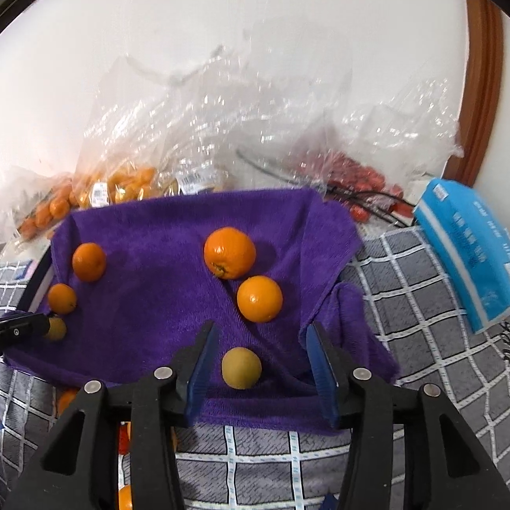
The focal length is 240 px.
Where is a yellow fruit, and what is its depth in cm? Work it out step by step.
Pixel: (241, 368)
Edge pixels: (221, 368), (262, 368)
Span in pixels = 262 - 221 = 41 px
Actual span: about 2.6 cm
Distance = focal length * actual span / span in pixels = 240 * 2.6 / 41 = 15.2 cm
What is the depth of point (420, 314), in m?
0.174
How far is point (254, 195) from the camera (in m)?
0.242
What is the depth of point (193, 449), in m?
0.125
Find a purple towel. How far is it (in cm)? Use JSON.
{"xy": [163, 242], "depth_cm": 24.7}
